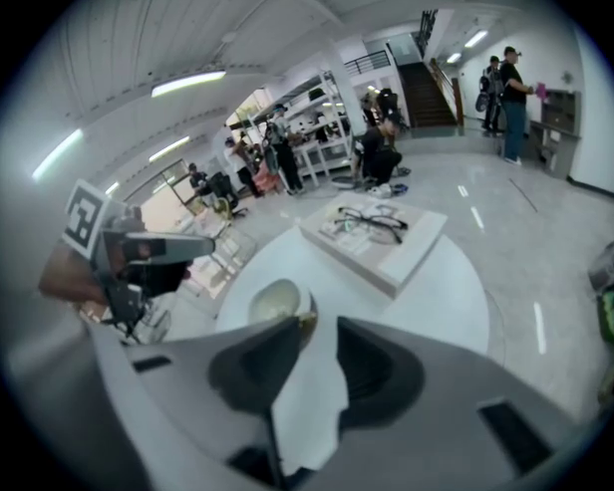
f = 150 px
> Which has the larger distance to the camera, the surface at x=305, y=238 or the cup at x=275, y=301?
the surface at x=305, y=238
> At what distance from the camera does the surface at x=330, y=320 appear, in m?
0.20 m
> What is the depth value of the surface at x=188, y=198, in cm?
471 cm
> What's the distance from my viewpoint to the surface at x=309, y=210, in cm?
208 cm
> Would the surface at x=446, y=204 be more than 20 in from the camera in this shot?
yes
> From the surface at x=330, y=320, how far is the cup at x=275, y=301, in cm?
8 cm
